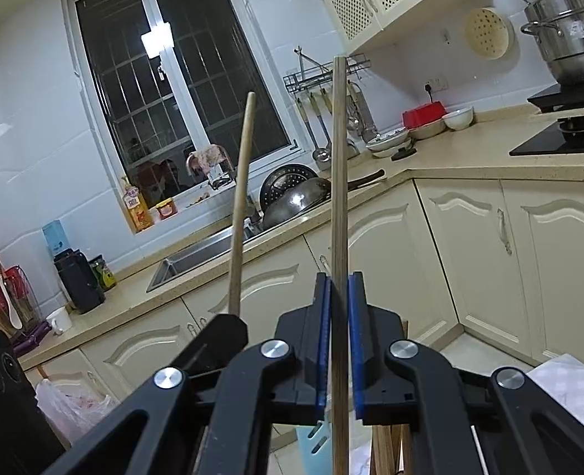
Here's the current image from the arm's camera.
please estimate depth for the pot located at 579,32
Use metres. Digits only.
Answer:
0.466
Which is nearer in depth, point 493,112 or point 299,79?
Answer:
point 493,112
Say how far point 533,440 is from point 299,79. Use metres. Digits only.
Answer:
1.714
